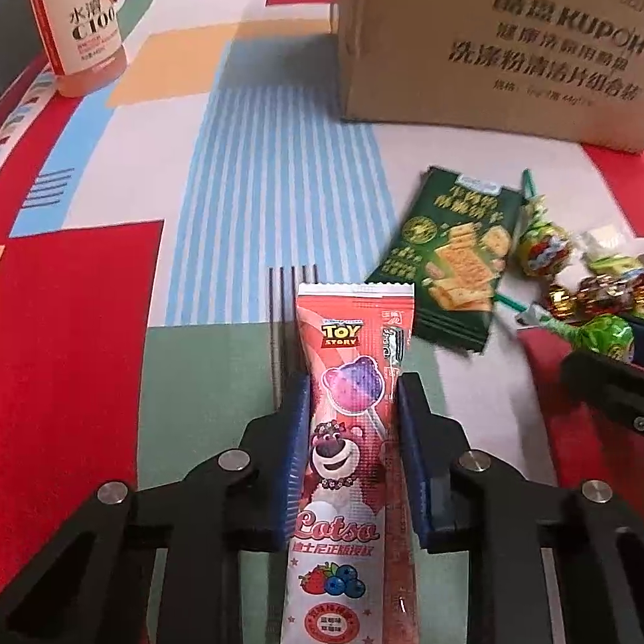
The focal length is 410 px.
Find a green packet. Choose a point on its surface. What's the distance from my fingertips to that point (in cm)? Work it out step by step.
Where the fingertips would meet: at (352, 388), depth ≈ 13.1 cm
Green packet: at (451, 245), depth ≈ 16.4 cm
Forward = object depth − fingertip depth = 16.4 − 13.1 = 3.3 cm
Right of the fingertips ≈ 4.1 cm
Down from the fingertips ≈ -5.0 cm
Straight-line distance = √(forward² + right² + down²) = √(3.3² + 4.1² + (-5.0)²) = 7.3 cm
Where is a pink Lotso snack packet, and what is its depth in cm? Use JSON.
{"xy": [352, 583], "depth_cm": 8.9}
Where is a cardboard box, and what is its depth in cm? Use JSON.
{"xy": [492, 5], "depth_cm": 15.6}
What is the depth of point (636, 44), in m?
0.164
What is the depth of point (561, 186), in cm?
21.1
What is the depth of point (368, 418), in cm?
11.3
